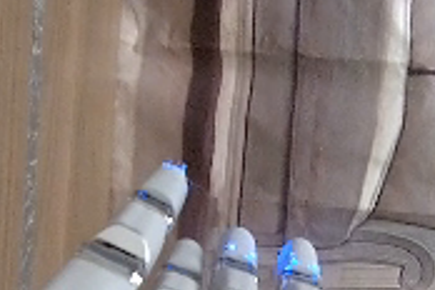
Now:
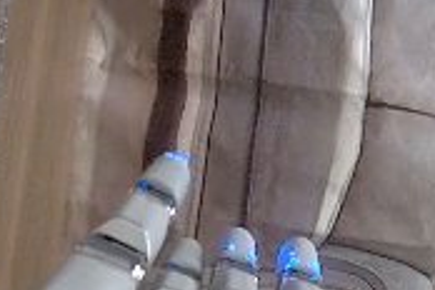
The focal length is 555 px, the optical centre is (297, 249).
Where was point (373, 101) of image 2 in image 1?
[415, 68]
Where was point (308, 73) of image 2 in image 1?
[346, 43]
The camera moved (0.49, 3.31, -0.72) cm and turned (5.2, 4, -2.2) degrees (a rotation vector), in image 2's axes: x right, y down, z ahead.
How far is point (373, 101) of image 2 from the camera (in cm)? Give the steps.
Match in image 1: (415, 68)
Lens distortion: small, but non-square pixels can throw off triangulation
Estimated depth ≈ 61.4 cm
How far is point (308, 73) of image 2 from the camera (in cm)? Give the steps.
Match in image 1: (346, 43)
Lens distortion: small, but non-square pixels can throw off triangulation
Estimated depth ≈ 61.3 cm
